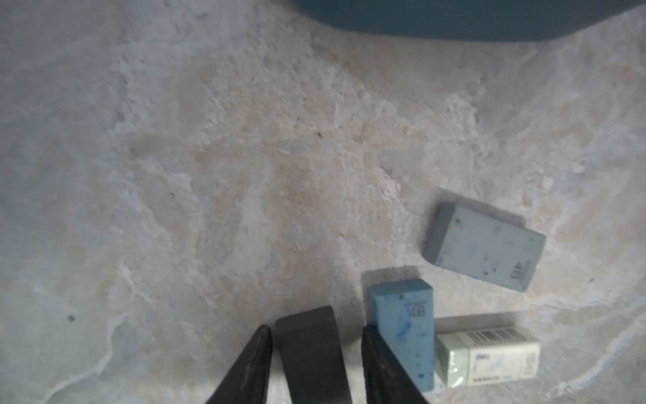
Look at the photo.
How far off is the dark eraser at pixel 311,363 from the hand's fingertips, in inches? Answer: 0.4 inches
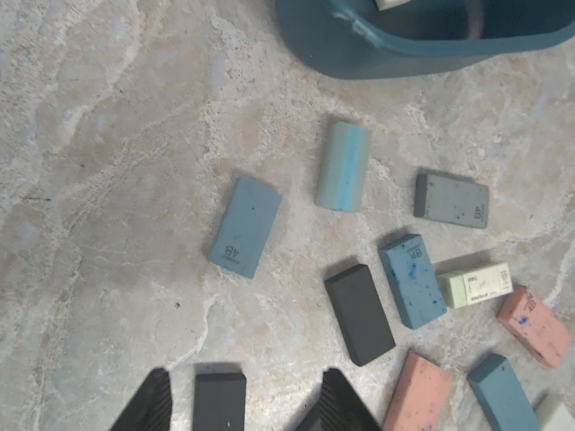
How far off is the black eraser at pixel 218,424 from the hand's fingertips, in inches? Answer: 3.8 inches
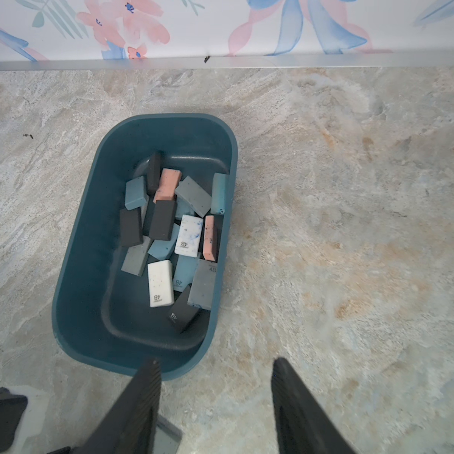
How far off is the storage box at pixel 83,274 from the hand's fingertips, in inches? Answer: 9.1 inches
